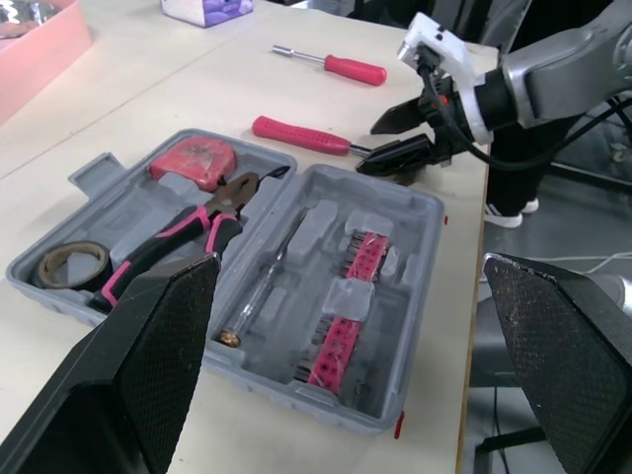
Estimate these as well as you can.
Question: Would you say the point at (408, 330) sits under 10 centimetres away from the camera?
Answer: no

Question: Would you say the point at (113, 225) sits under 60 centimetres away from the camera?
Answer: yes

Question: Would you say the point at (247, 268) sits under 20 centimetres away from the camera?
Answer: no

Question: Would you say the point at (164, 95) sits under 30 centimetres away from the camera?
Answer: no

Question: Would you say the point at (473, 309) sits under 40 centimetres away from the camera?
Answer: yes

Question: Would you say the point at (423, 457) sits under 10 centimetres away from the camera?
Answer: no

